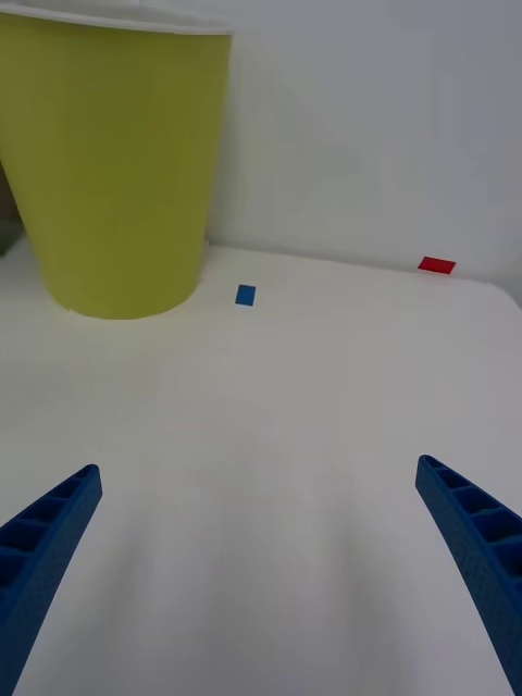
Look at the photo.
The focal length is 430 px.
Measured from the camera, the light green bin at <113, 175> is 31 cm away.
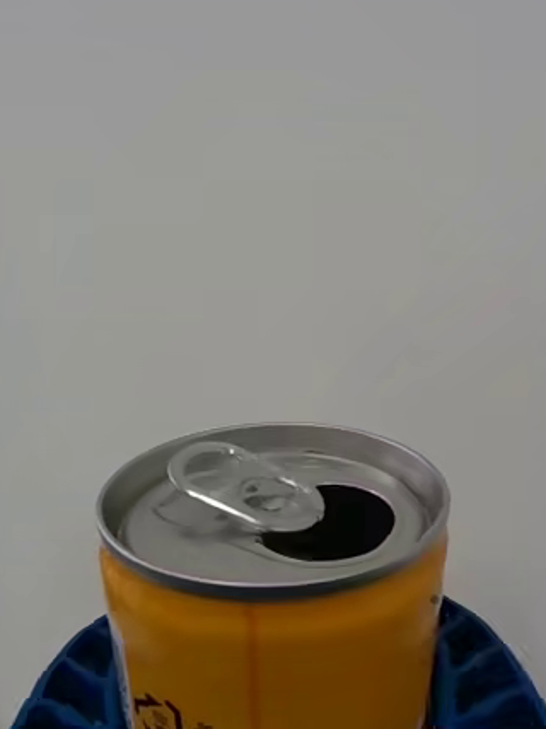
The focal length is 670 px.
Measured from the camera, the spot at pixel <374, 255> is 24 cm away.
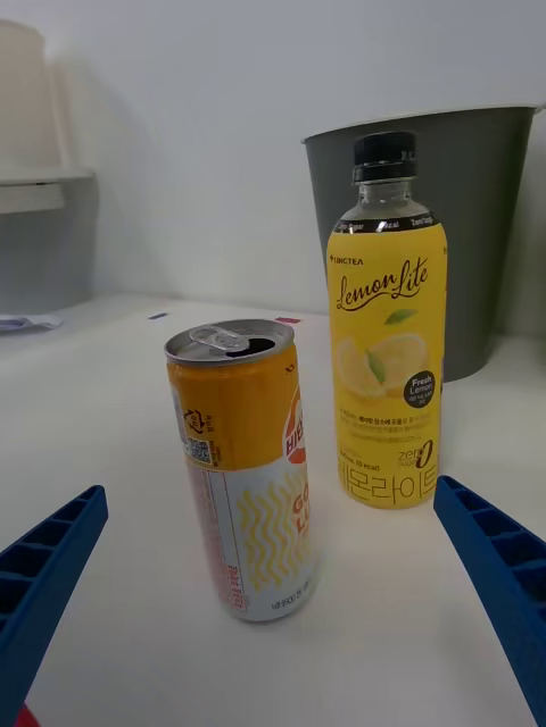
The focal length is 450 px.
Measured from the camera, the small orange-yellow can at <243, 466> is 17 cm away.
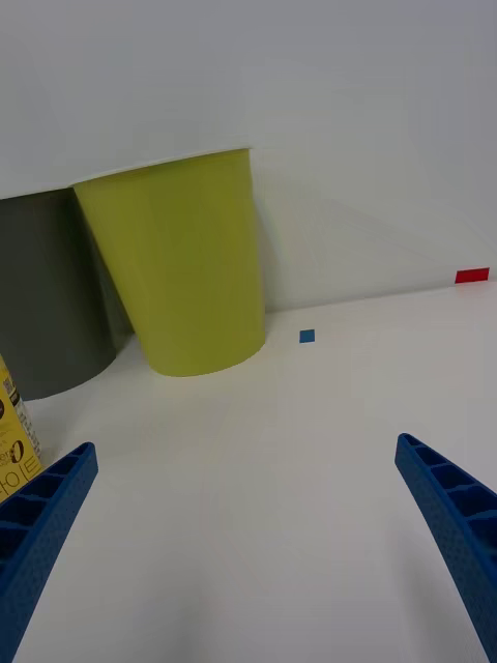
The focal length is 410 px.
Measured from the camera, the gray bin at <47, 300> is 46 cm away.
